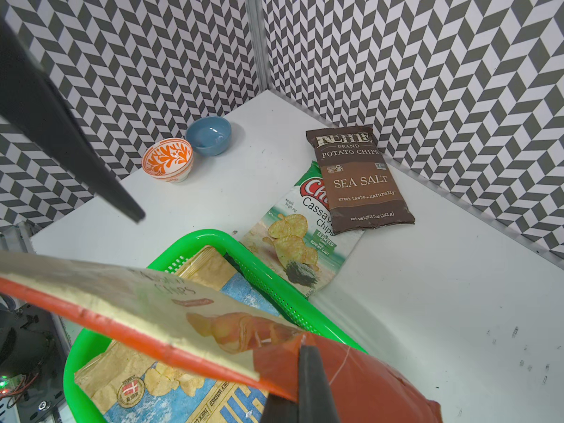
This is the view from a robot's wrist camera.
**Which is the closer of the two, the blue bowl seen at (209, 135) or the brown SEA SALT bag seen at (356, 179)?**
the brown SEA SALT bag

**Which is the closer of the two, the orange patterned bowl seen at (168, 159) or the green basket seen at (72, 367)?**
the green basket

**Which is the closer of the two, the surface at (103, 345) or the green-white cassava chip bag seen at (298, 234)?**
the surface at (103, 345)

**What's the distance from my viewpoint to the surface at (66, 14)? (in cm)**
42.7 cm

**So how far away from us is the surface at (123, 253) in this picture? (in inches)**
19.5 in

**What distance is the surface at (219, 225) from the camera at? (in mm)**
505 mm

